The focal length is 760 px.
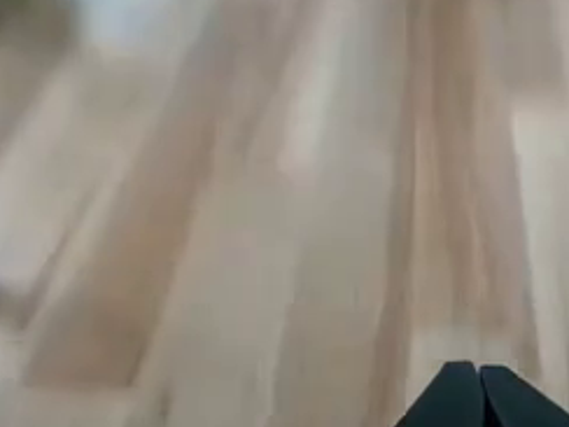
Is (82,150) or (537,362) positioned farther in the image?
(82,150)

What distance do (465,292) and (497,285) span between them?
0.013 metres

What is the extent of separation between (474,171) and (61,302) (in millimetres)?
177

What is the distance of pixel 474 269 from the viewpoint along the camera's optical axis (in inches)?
11.21

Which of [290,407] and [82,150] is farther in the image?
[82,150]

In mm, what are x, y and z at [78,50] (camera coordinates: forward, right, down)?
(430, -106, -85)

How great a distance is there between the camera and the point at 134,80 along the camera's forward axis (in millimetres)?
404

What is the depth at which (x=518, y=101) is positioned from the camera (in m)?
0.370

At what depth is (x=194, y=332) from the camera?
0.273 meters

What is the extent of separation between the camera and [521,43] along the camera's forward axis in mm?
412

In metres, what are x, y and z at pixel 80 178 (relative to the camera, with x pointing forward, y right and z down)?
(0.345, -0.085, -0.014)

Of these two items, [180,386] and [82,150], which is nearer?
[180,386]

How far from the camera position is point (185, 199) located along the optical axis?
0.330m

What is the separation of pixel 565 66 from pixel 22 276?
0.282m

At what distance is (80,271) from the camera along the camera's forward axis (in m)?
0.301

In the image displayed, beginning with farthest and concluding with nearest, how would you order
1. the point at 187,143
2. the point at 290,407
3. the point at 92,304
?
1. the point at 187,143
2. the point at 92,304
3. the point at 290,407

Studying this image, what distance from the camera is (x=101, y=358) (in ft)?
0.880

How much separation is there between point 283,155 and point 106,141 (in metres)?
0.081

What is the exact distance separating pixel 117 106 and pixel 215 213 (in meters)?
0.097

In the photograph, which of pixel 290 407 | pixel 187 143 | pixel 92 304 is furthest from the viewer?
pixel 187 143

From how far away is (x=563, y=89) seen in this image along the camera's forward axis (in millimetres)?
375

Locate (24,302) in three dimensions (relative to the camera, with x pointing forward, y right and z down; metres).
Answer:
(0.292, -0.093, 0.033)

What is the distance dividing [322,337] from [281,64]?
186 mm
